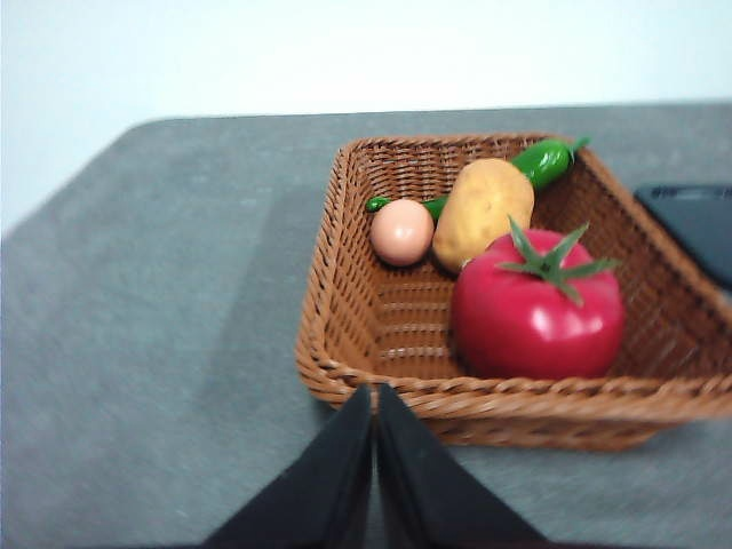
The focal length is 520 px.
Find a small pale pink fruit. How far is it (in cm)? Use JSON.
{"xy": [402, 232], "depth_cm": 33.8}
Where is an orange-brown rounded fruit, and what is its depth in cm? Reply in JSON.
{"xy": [482, 212], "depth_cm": 31.4}
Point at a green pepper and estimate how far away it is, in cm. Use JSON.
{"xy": [541, 161], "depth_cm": 38.7}
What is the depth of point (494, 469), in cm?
24.1
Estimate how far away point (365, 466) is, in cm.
10.4
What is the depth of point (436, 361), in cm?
28.6
